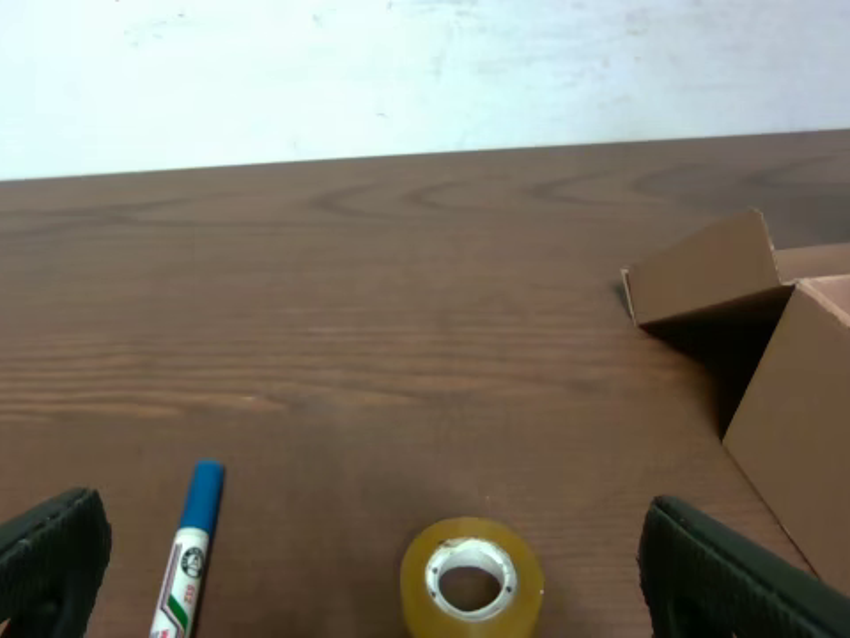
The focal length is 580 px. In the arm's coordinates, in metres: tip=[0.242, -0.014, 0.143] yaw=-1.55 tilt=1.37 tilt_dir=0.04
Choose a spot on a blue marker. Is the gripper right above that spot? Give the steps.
Blue marker: pixel (174, 591)
Spot straight below the gripper: below the image
Offset right in the image ≈ -0.087 m
Offset up in the image ≈ 0.062 m
Image right, in the arm's axes = (cos(yaw), sin(yaw)) = (cos(-1.55), sin(-1.55)) = (0.021, -1.000)
Image up, in the arm's axes = (-sin(yaw), cos(yaw)) = (1.000, 0.021)
Move = offset right * image right + offset up * image up = -0.087 * (0.021, -1.000) + 0.062 * (1.000, 0.021) = (0.060, 0.088) m
Goal = tip + move = (0.242, -0.014) + (0.060, 0.088) = (0.302, 0.074) m
Length of the move = sqrt(0.060^2 + 0.088^2) = 0.107 m
Lined up (within 0.02 m)? 0.107 >= 0.02, so no
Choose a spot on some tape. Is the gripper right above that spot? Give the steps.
Tape: pixel (461, 541)
Spot straight below the gripper: below the image
Offset right in the image ≈ 0.031 m
Offset up in the image ≈ 0.078 m
Image right, in the arm's axes = (cos(yaw), sin(yaw)) = (cos(-1.55), sin(-1.55)) = (0.021, -1.000)
Image up, in the arm's axes = (-sin(yaw), cos(yaw)) = (1.000, 0.021)
Move = offset right * image right + offset up * image up = 0.031 * (0.021, -1.000) + 0.078 * (1.000, 0.021) = (0.079, -0.029) m
Goal = tip + move = (0.242, -0.014) + (0.079, -0.029) = (0.321, -0.043) m
Length of the move = sqrt(0.079^2 + (-0.029)^2) = 0.084 m
Lined up (within 0.02 m)? 0.084 >= 0.02, so no
